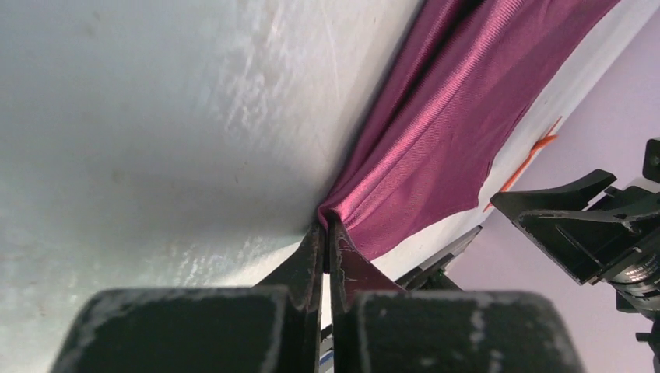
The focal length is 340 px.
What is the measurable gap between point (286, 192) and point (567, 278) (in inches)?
32.42

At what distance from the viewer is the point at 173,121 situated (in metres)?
0.069

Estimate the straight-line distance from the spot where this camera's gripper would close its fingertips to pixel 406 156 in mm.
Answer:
48

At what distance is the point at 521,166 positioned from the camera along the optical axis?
0.587 meters

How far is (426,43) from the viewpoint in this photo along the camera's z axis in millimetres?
112

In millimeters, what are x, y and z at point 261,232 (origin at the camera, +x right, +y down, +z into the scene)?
(-25, 16, 121)

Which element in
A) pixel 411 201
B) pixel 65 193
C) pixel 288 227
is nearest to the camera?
pixel 65 193

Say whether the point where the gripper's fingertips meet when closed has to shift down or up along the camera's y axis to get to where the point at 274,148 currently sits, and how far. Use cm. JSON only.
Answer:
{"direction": "up", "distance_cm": 2.9}

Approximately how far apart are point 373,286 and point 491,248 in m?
0.831

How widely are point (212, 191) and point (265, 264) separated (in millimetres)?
58

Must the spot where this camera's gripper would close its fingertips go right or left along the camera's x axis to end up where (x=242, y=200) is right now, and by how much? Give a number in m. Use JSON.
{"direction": "left", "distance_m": 0.026}

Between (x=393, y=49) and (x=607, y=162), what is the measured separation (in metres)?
0.758

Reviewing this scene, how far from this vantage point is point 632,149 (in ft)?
2.075

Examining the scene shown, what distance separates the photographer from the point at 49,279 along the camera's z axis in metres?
0.071

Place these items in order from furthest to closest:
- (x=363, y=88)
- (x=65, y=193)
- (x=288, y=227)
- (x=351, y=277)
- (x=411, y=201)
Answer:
(x=411, y=201), (x=288, y=227), (x=363, y=88), (x=351, y=277), (x=65, y=193)

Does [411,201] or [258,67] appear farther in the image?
[411,201]

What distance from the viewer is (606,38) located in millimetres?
398

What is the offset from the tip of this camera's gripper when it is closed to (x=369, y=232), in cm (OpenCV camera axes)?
(2.2, 0.7, 3.3)

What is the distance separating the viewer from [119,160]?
0.066 metres

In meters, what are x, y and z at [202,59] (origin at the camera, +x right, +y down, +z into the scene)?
(-0.025, -0.025, 0.066)

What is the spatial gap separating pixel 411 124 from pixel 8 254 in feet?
0.396

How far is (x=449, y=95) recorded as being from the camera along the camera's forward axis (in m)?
0.138

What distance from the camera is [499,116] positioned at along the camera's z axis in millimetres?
235

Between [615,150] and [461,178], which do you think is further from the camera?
[615,150]

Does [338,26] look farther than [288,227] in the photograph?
No

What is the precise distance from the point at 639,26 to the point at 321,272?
2.470 ft

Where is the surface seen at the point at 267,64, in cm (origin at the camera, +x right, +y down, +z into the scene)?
(-1.5, -2.9, 7.7)
